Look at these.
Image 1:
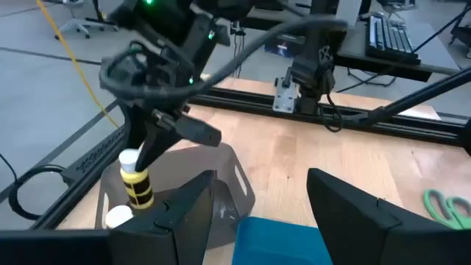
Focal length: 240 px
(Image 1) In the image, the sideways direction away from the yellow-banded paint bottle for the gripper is right.
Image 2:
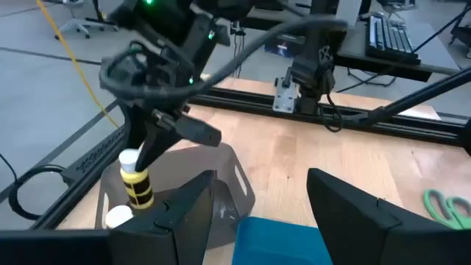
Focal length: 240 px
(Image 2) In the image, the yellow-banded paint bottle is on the left.
